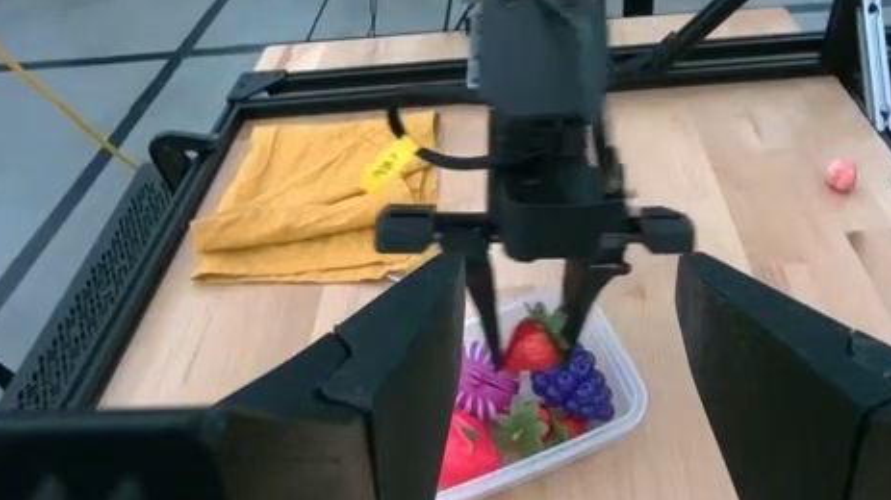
The estimated width of the small red strawberry at (534, 352) is 30 millimetres.
The camera is separated from the small red strawberry at (534, 352) by 382 millimetres.
